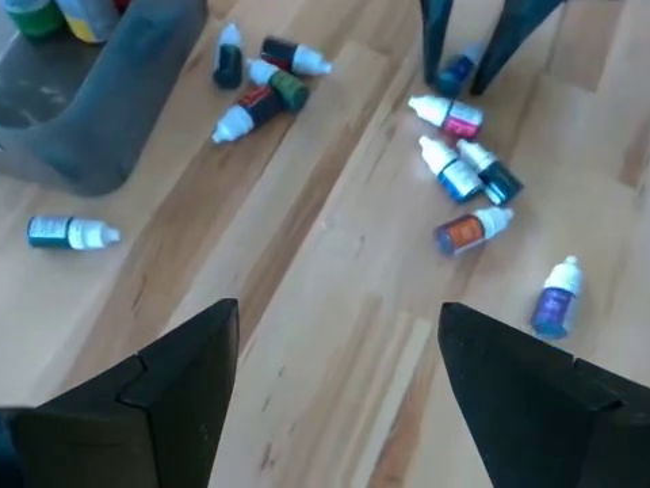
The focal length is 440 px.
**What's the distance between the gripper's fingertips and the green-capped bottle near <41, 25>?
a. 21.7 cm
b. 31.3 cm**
b

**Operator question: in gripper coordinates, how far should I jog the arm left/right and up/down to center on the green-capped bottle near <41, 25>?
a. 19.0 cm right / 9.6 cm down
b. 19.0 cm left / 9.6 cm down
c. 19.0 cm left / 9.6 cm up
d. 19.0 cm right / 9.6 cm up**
c

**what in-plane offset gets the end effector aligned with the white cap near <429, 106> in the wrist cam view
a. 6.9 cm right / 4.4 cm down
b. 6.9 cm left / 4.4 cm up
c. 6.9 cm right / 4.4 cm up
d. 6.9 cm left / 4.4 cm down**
c

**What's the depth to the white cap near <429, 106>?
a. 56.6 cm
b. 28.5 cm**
b

